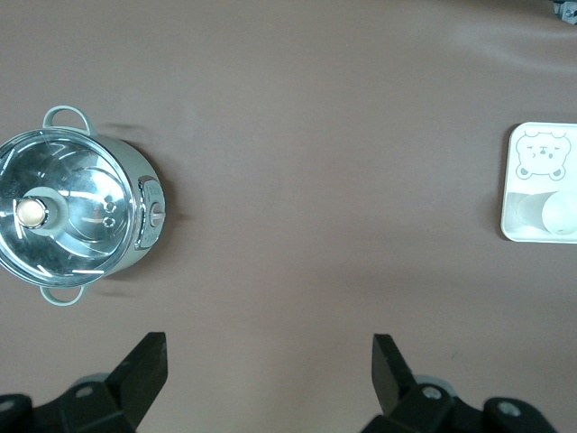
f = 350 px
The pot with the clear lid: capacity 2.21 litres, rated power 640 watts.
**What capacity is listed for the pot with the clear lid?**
2.21 litres

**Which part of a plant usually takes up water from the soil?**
The roots

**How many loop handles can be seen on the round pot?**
Two

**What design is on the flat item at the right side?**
It has the outline of a bear's face on it.

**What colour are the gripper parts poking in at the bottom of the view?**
They are black.

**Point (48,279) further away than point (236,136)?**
no

